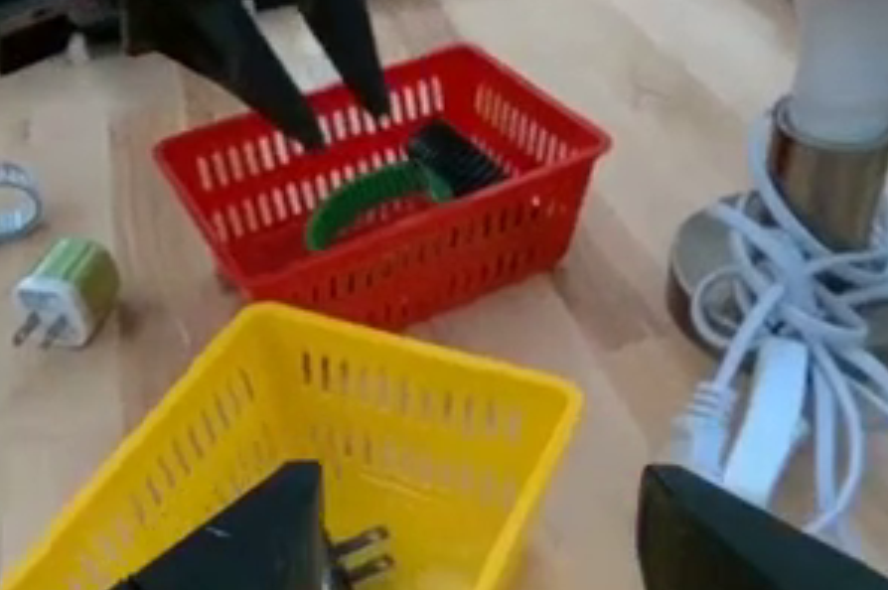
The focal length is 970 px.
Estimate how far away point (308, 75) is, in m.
0.560
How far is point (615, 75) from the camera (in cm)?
52.0
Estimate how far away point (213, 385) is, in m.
0.296
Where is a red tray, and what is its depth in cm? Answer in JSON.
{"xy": [427, 254], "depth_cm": 35.9}
